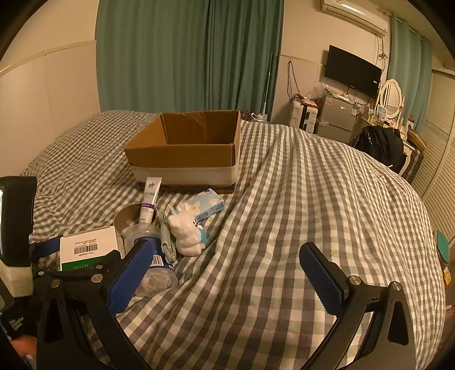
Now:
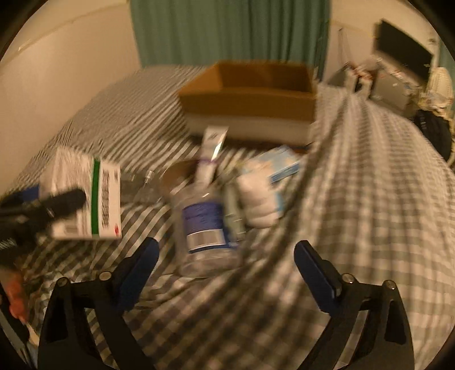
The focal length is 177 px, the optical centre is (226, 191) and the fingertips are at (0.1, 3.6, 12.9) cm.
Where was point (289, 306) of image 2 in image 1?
[207, 311]
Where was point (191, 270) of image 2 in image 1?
[140, 291]
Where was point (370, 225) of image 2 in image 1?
[275, 245]
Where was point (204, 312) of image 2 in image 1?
[149, 321]
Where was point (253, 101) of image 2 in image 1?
[182, 154]
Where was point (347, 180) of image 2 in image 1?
[263, 211]
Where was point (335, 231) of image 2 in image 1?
[244, 253]
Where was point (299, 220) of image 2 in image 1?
[216, 247]
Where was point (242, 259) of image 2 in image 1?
[176, 281]
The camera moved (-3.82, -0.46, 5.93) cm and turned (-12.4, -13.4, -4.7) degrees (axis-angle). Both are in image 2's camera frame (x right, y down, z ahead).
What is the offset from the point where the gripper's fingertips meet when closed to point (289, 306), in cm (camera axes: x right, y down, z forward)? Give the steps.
Same point in image 1: (207, 311)
Lens distortion: too large to triangulate
Depth: about 11.1 cm
Right of the camera: about 5.0 cm
Down from the camera: about 9.0 cm
From the fingertips = (right, down, depth) - fingertips = (5.0, 9.0, 11.1) - (0.1, 3.6, 12.9) = (4.9, 5.4, -1.8) cm
Between the fingers? no
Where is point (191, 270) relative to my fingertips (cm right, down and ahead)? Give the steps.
Same point in image 1: (140, 291)
Lens distortion: too large to triangulate
Depth: about 15.2 cm
Right of the camera: about -3.2 cm
Down from the camera: about 7.4 cm
From the fingertips = (right, down, depth) - fingertips = (-3.2, 7.4, 15.2) - (0.1, 3.6, 12.9) = (-3.3, 3.8, 2.3) cm
Between the fingers? no
